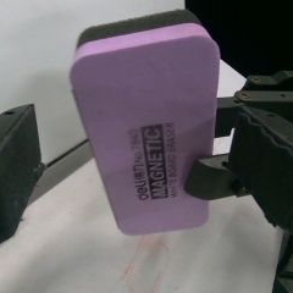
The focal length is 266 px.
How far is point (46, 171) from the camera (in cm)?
20.8
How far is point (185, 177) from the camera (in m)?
0.121
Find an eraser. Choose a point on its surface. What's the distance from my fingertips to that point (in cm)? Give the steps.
Where the fingertips would meet: at (131, 135), depth ≈ 10.8 cm
Eraser: at (148, 97), depth ≈ 9.0 cm
Forward = object depth - fingertip depth = 9.0 - 10.8 = -1.8 cm
Right of the fingertips ≈ 0.5 cm
Down from the fingertips ≈ -1.2 cm
Straight-line distance = √(forward² + right² + down²) = √((-1.8)² + 0.5² + (-1.2)²) = 2.2 cm
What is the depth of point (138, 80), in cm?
8.7
